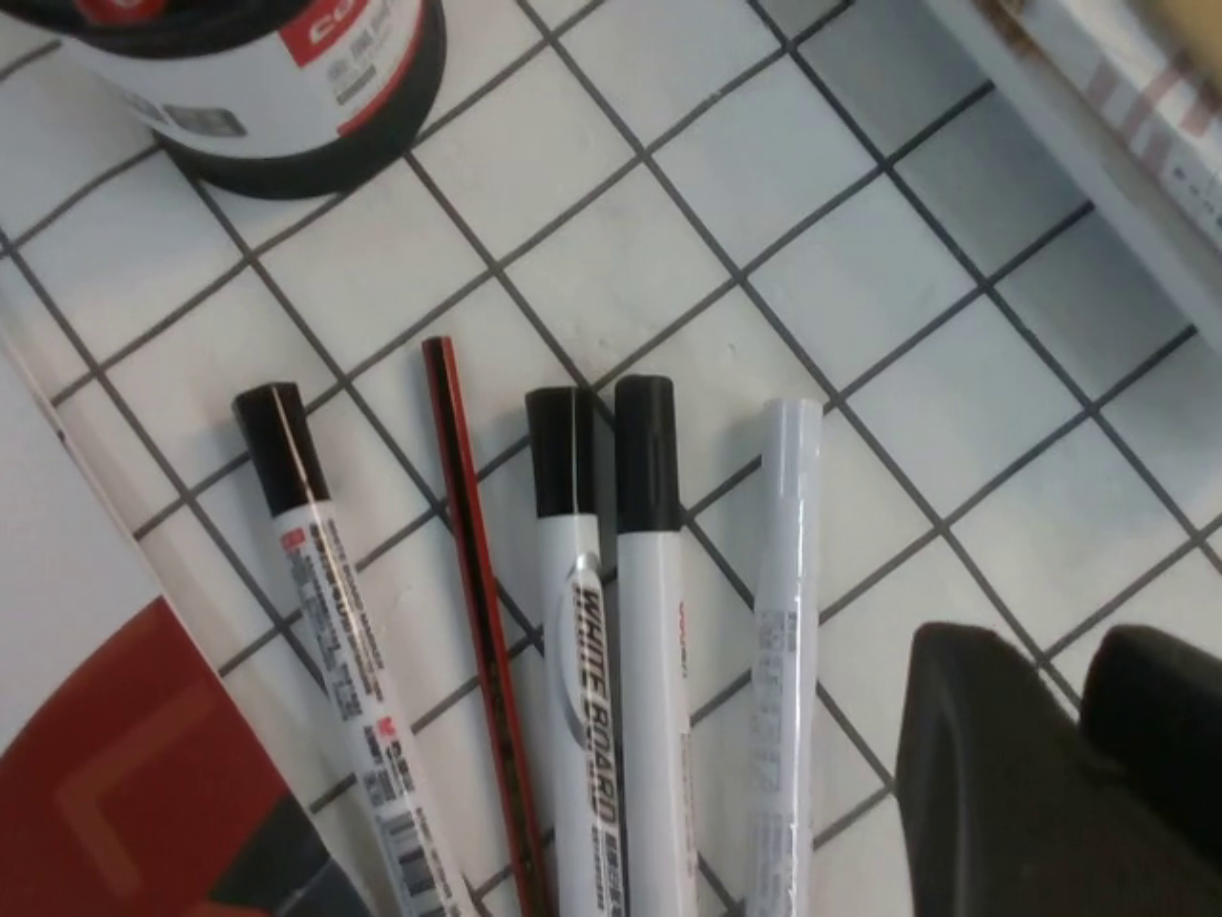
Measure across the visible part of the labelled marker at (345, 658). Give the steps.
Actual span: about 1.3 cm
Edges: (323, 666), (379, 647)
Apparent span = sqrt((379 - 323)^2 + (666 - 647)^2) = 59 px
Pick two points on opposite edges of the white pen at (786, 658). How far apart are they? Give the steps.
Actual span: about 1.3 cm
Edges: (757, 657), (814, 659)
Apparent span = sqrt((814 - 757)^2 + (659 - 657)^2) = 57 px
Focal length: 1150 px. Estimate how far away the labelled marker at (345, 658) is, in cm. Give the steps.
Distance from the camera = focal length * actual span / apparent span = 1150 * 1.3 / 59 = 25.3 cm
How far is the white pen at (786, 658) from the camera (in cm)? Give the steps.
Distance from the camera = focal length * actual span / apparent span = 1150 * 1.3 / 57 = 26.2 cm
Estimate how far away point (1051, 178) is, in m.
0.290
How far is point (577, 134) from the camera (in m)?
0.297
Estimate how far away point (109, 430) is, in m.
0.291
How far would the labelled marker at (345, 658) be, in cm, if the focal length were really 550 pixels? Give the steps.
Distance from the camera = focal length * actual span / apparent span = 550 * 1.3 / 59 = 12.1 cm
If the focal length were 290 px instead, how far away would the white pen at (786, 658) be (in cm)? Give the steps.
Distance from the camera = focal length * actual span / apparent span = 290 * 1.3 / 57 = 6.6 cm
